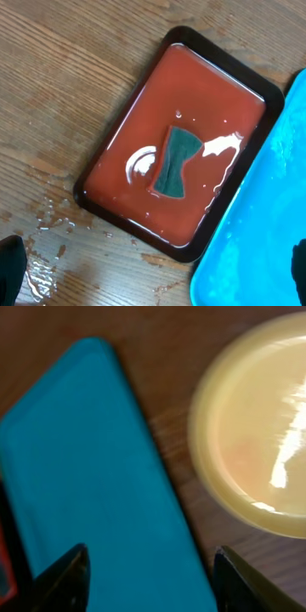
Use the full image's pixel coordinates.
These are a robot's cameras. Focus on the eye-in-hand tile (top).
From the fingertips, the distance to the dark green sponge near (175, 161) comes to 11.5 inches.
